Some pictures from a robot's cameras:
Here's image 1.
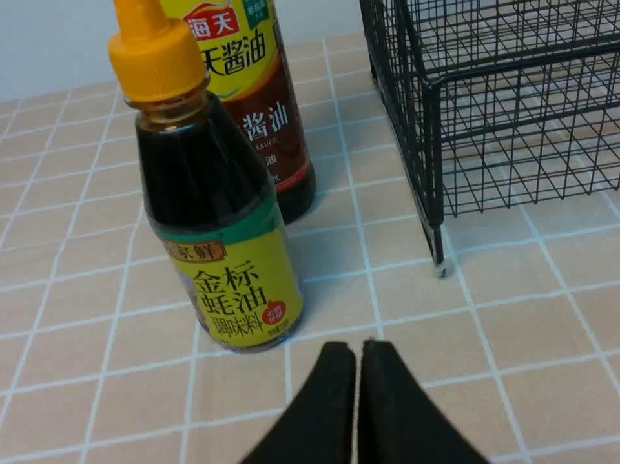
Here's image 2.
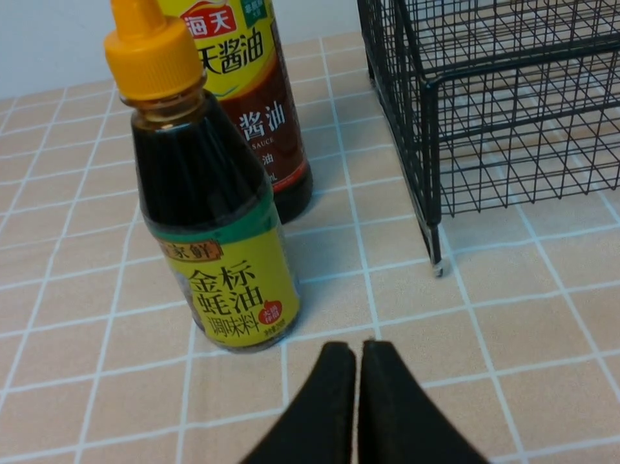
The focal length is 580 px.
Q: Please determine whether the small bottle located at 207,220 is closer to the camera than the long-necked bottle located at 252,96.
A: Yes
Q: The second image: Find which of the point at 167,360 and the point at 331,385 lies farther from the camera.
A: The point at 167,360
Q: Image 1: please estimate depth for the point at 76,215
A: 417 mm
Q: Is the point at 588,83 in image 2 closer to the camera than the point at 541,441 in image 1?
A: No
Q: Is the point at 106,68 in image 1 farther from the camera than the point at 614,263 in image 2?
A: Yes
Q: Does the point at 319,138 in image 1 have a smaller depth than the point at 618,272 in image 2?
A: No
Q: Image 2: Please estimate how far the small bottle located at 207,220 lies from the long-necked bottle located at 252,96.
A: 95 mm
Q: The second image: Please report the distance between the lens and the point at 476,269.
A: 315 mm
